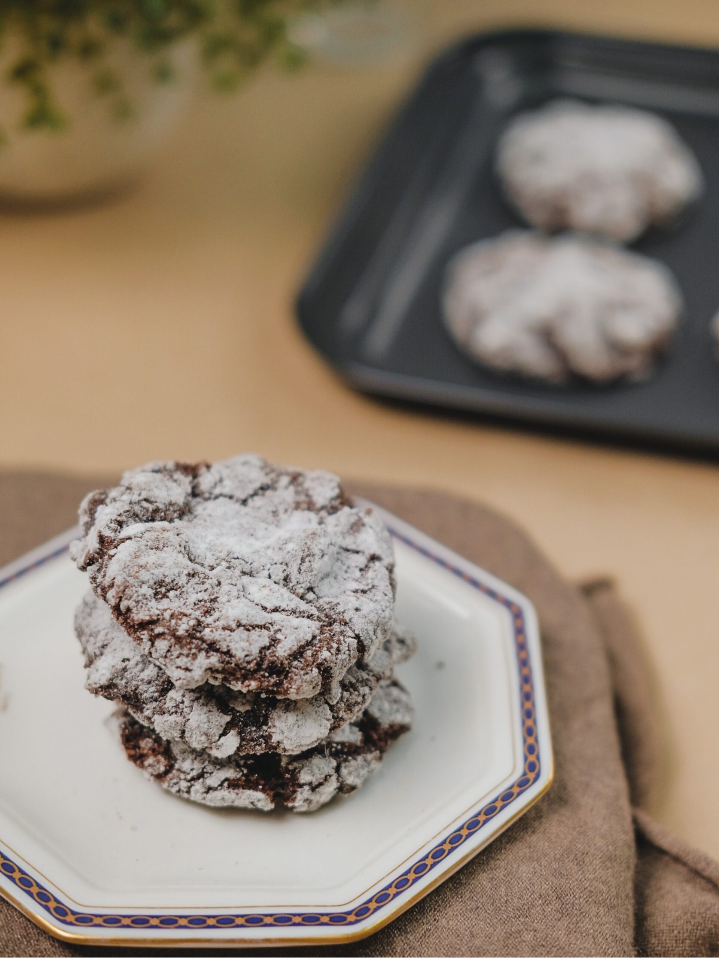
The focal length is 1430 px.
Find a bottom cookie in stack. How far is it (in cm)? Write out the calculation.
Position in the image: (276, 768)
Endpoints: (149, 777), (408, 728)
Apparent size = sqrt((408 - 149)^2 + (777 - 728)^2) = 264 px
Physical size: about 6.2 cm
Distance from the camera = focal length * physical size / apparent size = 1430 * 6.2 / 264 = 33.6 cm
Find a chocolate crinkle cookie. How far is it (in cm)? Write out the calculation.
Position in the image: (221, 704)
Endpoints: (86, 676), (359, 713)
Apparent size = sqrt((359 - 86)^2 + (713 - 676)^2) = 275 px
Physical size: about 6.4 cm
Distance from the camera = focal length * physical size / apparent size = 1430 * 6.4 / 275 = 33.3 cm
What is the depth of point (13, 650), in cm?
36.7
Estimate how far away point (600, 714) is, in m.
0.385
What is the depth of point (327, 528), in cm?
34.5
